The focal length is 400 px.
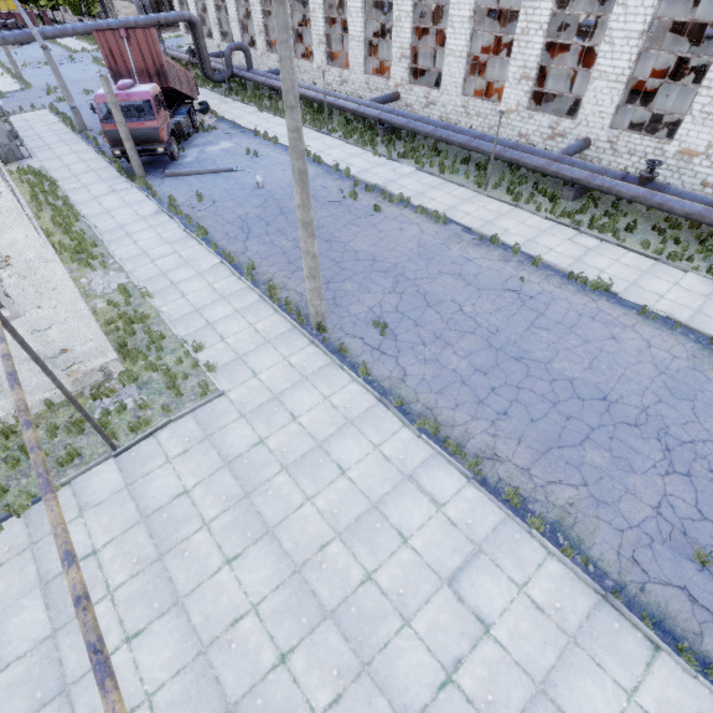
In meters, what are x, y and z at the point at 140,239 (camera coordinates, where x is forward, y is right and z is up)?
(16.86, -9.26, 4.99)

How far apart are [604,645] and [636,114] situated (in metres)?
29.9

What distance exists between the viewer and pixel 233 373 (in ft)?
37.4

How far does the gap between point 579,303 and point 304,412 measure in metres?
9.72

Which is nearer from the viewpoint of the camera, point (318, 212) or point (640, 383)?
point (640, 383)

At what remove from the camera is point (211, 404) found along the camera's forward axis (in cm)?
1063

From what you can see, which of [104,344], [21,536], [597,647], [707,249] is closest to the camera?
[597,647]

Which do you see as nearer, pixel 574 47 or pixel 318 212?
pixel 318 212

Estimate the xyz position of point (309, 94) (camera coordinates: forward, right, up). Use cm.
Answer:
(2820, -337, 1855)

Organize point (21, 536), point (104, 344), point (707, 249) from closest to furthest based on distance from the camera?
point (21, 536) < point (104, 344) < point (707, 249)

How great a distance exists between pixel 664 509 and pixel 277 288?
12338mm

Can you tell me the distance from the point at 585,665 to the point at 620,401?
627 cm

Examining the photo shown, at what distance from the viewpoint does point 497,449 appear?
9.43 meters

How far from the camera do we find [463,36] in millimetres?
22614

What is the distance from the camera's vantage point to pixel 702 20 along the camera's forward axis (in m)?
15.7

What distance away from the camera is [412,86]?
26.6m

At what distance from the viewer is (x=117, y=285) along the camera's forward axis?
14426mm

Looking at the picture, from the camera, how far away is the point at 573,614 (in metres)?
7.18

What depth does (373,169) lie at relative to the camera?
21479mm

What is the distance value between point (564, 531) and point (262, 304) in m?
10.7

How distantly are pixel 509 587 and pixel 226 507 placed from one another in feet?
19.4

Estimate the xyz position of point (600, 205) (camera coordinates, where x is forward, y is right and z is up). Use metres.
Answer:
(17.92, 10.87, 6.73)

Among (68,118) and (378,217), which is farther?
(68,118)
